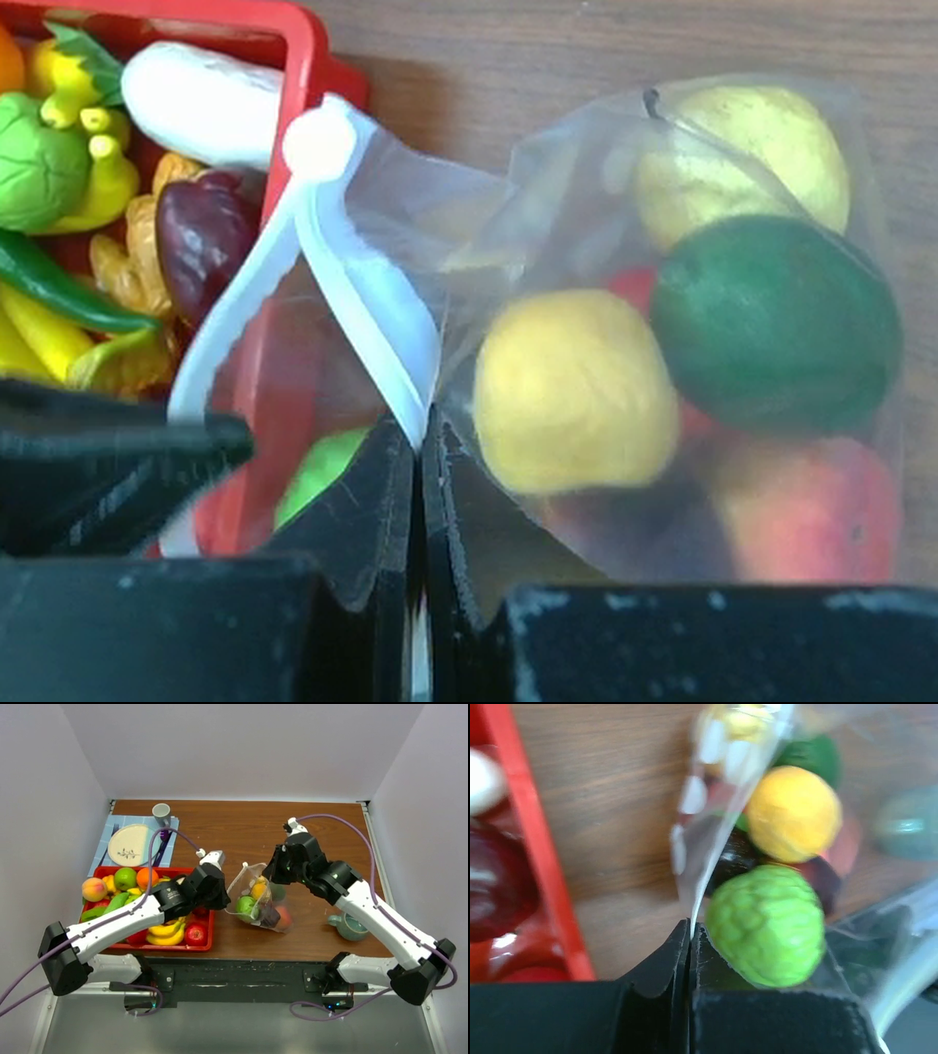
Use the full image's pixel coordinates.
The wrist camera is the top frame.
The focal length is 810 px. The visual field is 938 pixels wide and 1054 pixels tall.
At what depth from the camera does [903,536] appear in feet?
1.089

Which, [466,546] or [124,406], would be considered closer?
[466,546]

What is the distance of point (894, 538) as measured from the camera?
1.062 ft

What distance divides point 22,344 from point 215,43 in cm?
21.3

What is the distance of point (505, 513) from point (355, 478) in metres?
0.022

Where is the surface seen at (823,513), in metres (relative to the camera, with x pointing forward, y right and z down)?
(0.259, 0.110, 0.051)

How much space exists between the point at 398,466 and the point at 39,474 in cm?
14.6

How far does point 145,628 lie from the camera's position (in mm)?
32

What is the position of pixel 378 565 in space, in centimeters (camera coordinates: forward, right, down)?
(8.0, -0.9, 2.1)

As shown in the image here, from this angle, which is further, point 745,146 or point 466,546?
point 745,146

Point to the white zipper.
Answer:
[371, 265]

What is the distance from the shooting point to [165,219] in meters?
0.366

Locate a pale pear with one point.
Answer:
(741, 161)

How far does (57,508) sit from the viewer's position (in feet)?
0.731

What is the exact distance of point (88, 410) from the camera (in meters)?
0.231

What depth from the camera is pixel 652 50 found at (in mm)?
352

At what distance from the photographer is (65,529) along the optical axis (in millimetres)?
228

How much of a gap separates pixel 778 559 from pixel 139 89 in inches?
14.13

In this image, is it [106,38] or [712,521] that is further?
[106,38]
